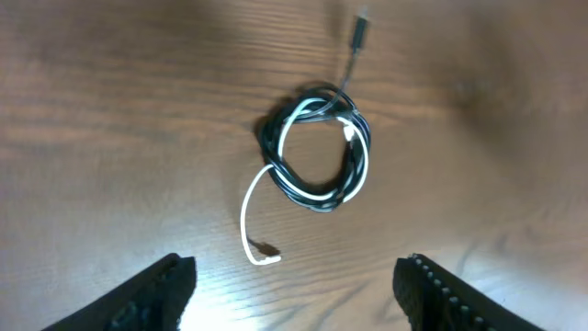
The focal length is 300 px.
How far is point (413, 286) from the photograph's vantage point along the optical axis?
8.0 cm

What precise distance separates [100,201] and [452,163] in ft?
1.352

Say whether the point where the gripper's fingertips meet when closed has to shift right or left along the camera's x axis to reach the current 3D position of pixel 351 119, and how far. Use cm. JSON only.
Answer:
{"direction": "right", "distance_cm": 6.1}

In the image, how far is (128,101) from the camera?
248 millimetres

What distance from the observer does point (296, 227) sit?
30.9cm

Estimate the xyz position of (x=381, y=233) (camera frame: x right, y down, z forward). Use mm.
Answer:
(102, 80, 356)

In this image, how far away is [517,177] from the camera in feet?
1.549

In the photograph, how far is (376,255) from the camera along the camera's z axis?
352 millimetres

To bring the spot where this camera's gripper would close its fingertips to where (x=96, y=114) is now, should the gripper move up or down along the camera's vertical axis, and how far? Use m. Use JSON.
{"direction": "up", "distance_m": 0.075}

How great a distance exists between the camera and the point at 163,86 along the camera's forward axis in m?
0.260

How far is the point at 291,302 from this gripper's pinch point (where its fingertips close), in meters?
0.235

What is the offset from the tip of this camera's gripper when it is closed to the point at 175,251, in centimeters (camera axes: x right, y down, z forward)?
(-10.5, 4.1, 16.5)

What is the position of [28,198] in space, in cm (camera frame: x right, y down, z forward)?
(-19.9, 2.4, 21.9)

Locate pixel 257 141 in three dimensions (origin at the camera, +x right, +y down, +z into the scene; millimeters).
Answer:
(-38, -24, 294)

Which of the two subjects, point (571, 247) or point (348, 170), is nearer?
point (348, 170)

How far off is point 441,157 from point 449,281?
36.5 centimetres

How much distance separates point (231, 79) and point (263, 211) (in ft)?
0.429

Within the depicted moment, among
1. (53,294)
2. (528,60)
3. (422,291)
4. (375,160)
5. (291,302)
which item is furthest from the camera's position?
(528,60)

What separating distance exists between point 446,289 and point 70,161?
26.7 centimetres

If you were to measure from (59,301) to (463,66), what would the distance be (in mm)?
526

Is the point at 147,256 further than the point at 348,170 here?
No

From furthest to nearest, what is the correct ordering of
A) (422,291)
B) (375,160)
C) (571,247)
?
(571,247), (375,160), (422,291)

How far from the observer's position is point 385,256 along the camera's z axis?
357 millimetres

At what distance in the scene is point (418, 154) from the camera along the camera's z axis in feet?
1.258

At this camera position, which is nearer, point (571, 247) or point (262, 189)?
point (262, 189)

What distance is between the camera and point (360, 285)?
34.2 centimetres

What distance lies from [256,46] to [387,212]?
0.239 meters
